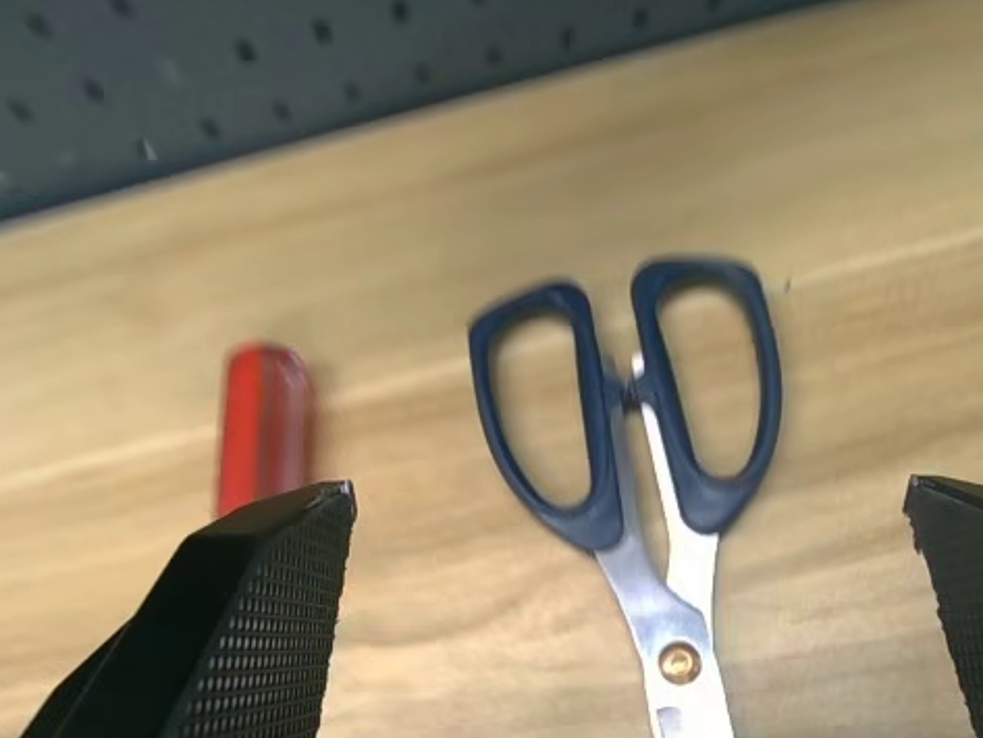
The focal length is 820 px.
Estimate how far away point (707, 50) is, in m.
0.265
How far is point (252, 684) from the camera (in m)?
0.073
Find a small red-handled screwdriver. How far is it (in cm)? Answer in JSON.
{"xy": [262, 420], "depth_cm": 21.8}
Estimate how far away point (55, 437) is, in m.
0.246
